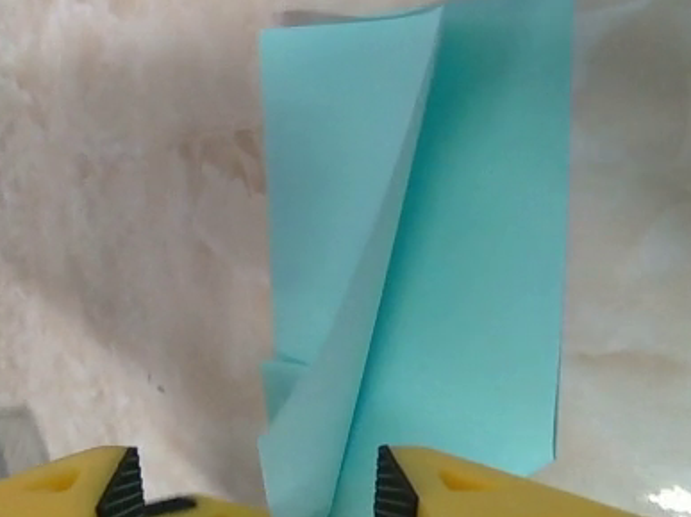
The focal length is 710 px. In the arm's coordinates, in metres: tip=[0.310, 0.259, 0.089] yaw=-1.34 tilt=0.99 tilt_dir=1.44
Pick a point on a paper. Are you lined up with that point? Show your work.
Paper: pixel (452, 243)
Going straight down, the gripper lands at: (588, 357)
Offset right in the image ≈ -0.034 m
Offset up in the image ≈ 0.018 m
Image right, in the arm's axes = (cos(yaw), sin(yaw)) = (cos(-1.34), sin(-1.34)) = (0.229, -0.973)
Image up, in the arm's axes = (-sin(yaw), cos(yaw)) = (0.973, 0.229)
Move = offset right · image right + offset up · image up = -0.034 · (0.229, -0.973) + 0.018 · (0.973, 0.229) = (0.010, 0.037) m
Goal = tip + move = (0.310, 0.259) + (0.010, 0.037) = (0.320, 0.296) m
Distance to move = √(0.010² + 0.037²) = 0.038 m
Lined up (within 0.02 m)? 0.038 ≥ 0.02, so no
